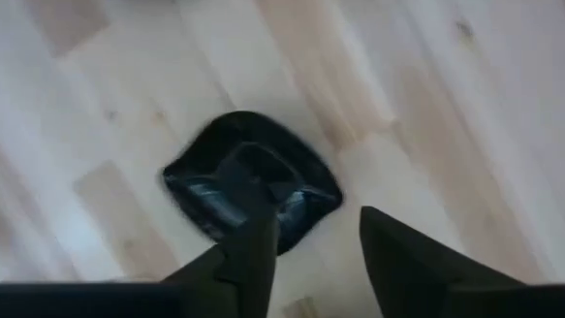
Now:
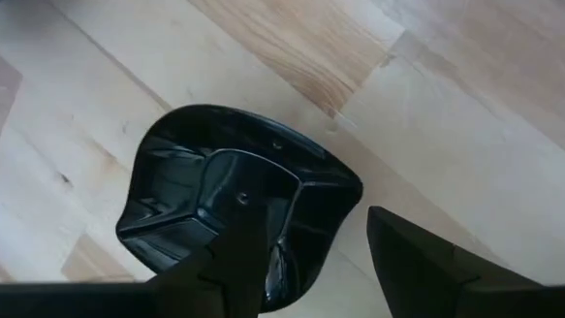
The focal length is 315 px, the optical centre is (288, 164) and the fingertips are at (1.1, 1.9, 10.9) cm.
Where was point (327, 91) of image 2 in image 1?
[338, 134]
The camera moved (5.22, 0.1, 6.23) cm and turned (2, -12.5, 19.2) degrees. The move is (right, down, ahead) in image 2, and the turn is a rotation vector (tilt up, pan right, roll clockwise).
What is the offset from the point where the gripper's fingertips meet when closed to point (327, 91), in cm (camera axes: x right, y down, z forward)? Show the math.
Same point in image 1: (338, 134)
Lens distortion: small
Without the rotation = (338, 134) rotated by (-2, 12.5, -19.2) degrees = (399, 116)
Parallax in x = 399 - 327 = 72 px
Pixels from centre = 399 - 288 = 111 px
Depth = (focal length · move right - pixels from centre · move ahead) / parallax = (315 · 5.22 - 111 · 6.23) / 72 = (1644.3 - 691.53) / 72 = 952.77 / 72 = 13.2 cm
Right of the camera = (x - centre x) · depth / focal length = (327 - 288) · 13.2 / 315 = 1.6 cm
Down from the camera = (y - centre y) · depth / focal length = (91 - 164) · 13.2 / 315 = -3.1 cm
Offset = (right, down, depth) - fingertips = (1.6, -3.1, 13.2) - (1.1, 1.9, 10.9) = (0.5, -5.0, 2.3) cm
Would closing now pinch that exact spot? no
